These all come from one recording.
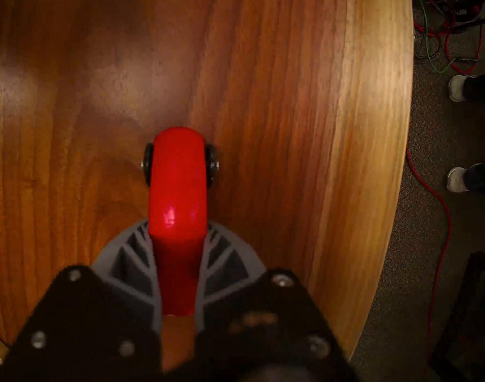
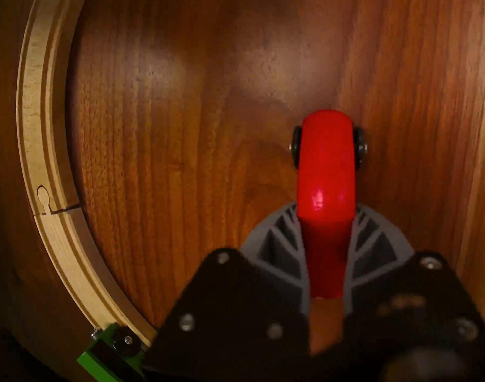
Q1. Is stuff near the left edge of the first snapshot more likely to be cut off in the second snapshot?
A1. No

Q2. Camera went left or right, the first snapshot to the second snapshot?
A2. Left

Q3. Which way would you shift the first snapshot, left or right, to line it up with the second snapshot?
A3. Right

